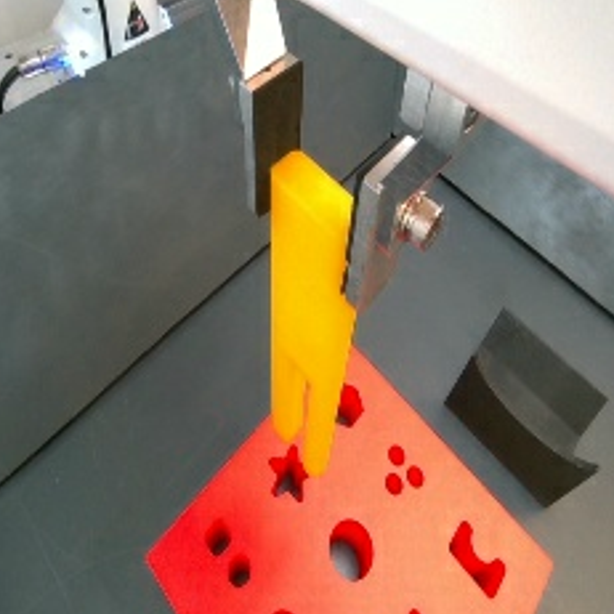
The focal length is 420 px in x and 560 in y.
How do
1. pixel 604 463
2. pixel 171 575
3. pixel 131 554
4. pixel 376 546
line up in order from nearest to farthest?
pixel 171 575 < pixel 376 546 < pixel 131 554 < pixel 604 463

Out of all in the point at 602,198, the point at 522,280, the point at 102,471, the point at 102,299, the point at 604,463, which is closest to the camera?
the point at 102,471

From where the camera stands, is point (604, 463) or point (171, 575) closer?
point (171, 575)

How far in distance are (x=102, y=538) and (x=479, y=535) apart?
31.9 centimetres

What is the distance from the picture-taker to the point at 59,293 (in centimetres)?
37.8

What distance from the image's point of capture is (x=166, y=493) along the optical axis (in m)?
0.374

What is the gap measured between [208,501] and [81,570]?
12.3 centimetres

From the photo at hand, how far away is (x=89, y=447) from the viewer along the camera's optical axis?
385 mm

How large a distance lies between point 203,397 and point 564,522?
36.2 centimetres

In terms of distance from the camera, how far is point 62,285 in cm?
37.9

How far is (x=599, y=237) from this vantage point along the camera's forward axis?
497mm

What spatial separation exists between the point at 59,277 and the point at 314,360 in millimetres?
302

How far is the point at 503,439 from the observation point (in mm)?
406

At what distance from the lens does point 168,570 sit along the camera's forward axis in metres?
0.302

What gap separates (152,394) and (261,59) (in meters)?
0.336

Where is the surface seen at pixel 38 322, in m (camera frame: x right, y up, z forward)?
(-0.246, -0.011, 0.368)

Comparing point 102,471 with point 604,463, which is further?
point 604,463

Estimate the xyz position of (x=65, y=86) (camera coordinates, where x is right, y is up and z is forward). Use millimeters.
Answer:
(-224, 153, 376)

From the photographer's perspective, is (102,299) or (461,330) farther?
(461,330)

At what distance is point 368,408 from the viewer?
37.9cm

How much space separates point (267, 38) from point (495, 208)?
20.35 inches

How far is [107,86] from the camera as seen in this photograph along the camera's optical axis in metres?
0.397

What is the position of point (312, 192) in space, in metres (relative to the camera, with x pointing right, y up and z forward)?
(0.002, 0.031, 0.153)
